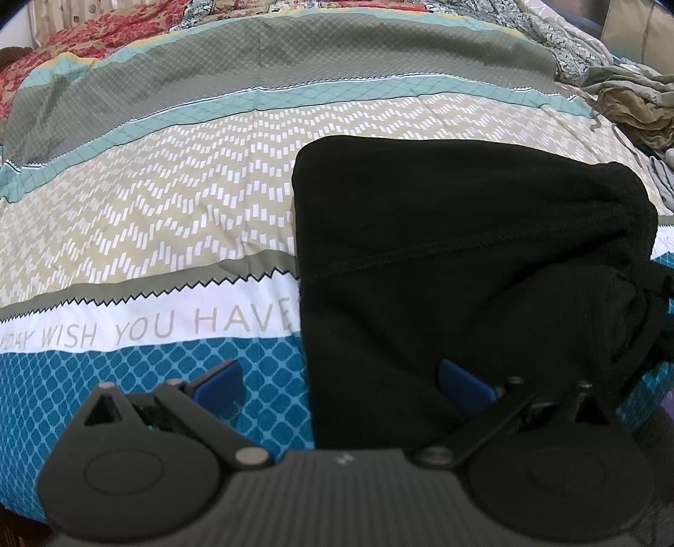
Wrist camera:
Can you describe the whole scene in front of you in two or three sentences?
A black cloth item lies on a bed covered with a patterned bedspread in blue, white, beige, grey and teal bands. More fabrics are heaped toward the far side and the right, including a red patterned one. My gripper's two dark fingers with blue pads are at the bottom of the view.

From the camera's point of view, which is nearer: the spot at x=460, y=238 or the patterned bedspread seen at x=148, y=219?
The spot at x=460, y=238

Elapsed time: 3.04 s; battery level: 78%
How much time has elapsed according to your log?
The elapsed time is 3.04 s.

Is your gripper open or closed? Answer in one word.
Open

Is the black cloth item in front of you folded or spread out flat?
Folded

